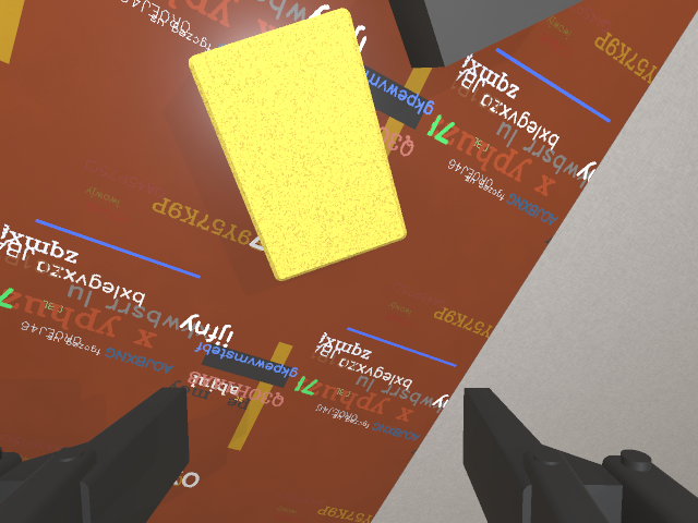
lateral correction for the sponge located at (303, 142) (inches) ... 0.5 to the left
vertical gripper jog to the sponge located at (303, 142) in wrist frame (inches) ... 3.4 up
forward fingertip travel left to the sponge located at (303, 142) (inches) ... 2.8
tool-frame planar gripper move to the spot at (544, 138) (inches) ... 4.1 to the right, then 3.8 up
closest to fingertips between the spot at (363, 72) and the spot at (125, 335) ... spot at (363, 72)
